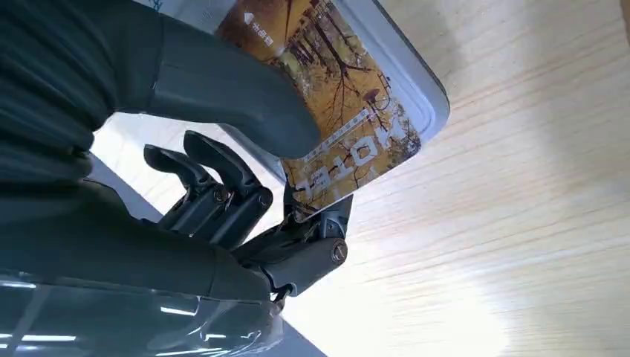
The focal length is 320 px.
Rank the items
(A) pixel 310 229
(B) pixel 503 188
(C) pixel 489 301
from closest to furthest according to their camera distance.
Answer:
(A) pixel 310 229 < (B) pixel 503 188 < (C) pixel 489 301

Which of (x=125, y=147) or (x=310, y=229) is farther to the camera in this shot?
(x=125, y=147)

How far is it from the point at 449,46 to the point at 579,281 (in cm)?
18.0

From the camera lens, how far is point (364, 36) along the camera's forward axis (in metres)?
0.13

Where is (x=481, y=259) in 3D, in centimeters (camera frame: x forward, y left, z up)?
(21.3, -11.1, -5.2)

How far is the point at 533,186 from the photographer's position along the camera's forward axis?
17.3cm

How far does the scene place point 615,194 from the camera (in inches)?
6.54

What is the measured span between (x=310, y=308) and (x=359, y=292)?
58mm

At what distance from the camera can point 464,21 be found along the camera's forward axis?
0.13 m

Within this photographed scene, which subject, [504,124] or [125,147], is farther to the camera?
[125,147]

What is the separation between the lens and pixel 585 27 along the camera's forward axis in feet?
0.42

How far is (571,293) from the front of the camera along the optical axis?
214 mm

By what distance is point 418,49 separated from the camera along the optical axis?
0.472ft

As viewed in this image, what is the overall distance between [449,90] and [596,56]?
5.7cm

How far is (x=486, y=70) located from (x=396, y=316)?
0.21 metres

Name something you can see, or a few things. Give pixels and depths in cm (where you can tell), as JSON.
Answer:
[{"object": "grey sensor plate", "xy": [416, 89], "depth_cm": 13.1}, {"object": "card", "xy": [342, 111]}]

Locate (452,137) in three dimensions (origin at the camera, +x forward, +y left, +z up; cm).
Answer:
(16.6, -7.1, 2.3)

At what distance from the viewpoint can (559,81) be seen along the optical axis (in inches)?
5.53
